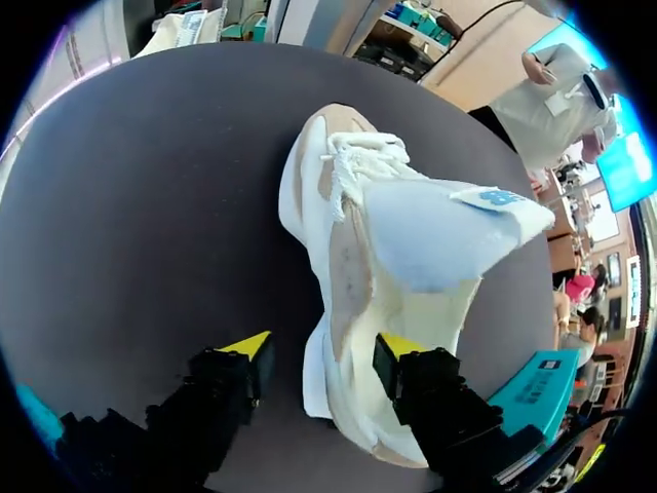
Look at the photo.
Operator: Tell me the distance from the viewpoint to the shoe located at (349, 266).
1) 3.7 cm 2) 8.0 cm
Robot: 2
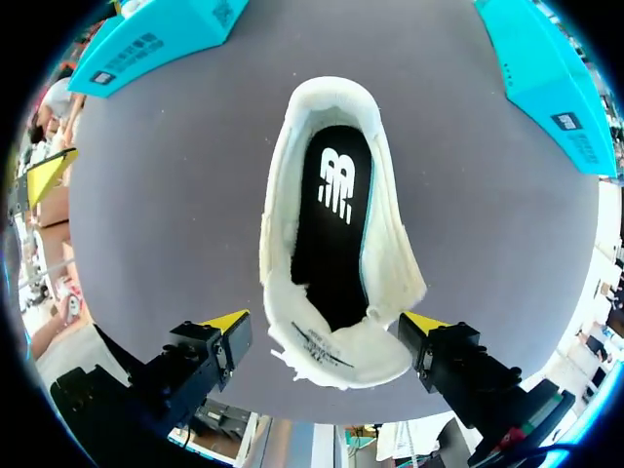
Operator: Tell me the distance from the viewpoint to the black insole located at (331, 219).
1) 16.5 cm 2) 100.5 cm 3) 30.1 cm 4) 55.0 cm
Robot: 1
